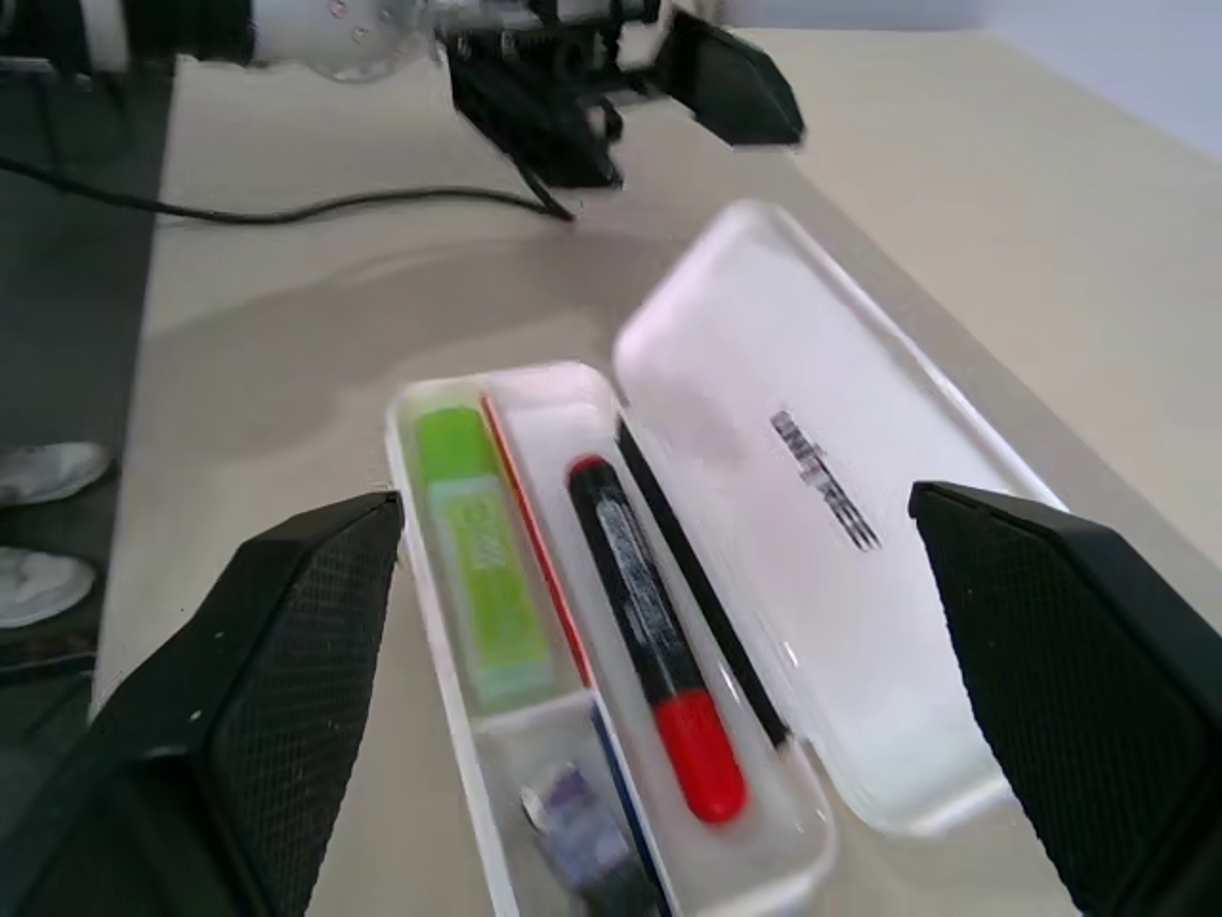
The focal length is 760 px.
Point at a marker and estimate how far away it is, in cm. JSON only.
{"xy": [676, 692], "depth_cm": 21.0}
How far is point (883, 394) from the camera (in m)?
0.231
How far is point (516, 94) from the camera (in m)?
0.259
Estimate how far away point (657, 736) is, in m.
0.217
